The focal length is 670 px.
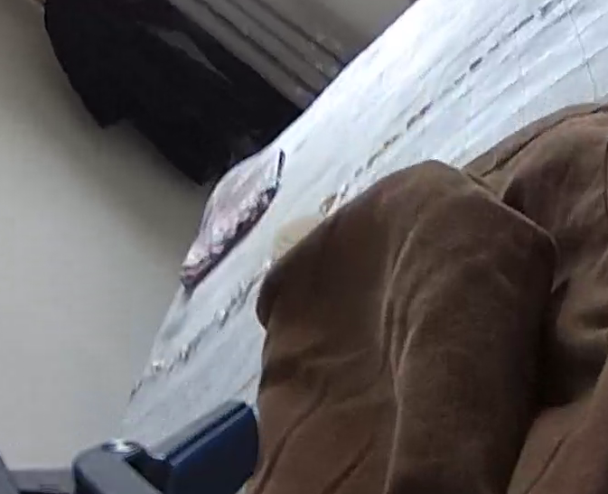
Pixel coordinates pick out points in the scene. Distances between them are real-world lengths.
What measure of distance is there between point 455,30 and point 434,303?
76.3cm

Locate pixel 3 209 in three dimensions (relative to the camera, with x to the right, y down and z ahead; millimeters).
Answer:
(-960, -117, 1968)

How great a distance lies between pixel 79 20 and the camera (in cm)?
224.8

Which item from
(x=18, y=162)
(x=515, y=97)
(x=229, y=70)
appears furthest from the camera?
(x=229, y=70)

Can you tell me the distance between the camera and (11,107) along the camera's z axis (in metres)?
2.171

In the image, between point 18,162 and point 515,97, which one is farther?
point 18,162

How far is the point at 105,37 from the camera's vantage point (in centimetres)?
224.7

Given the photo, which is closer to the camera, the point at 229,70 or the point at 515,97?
the point at 515,97

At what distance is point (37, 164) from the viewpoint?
2.134 m

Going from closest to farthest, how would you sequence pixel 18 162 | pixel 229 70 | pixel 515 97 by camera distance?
pixel 515 97 → pixel 18 162 → pixel 229 70

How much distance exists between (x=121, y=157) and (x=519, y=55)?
197.7 cm

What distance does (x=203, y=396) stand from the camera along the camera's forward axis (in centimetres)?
87.0

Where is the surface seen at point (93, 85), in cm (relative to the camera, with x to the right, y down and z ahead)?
(-77.6, -56.7, 229.1)

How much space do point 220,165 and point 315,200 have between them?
156.8 cm

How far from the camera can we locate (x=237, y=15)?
2.294 meters

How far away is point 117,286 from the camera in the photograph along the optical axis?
6.874 ft

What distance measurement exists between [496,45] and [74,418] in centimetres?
152.6

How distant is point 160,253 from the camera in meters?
2.272

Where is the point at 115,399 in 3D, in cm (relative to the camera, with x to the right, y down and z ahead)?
(-56.0, 43.0, 186.1)

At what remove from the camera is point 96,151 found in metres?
2.325

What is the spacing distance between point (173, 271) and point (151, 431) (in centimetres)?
128.2

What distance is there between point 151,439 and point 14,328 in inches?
39.56
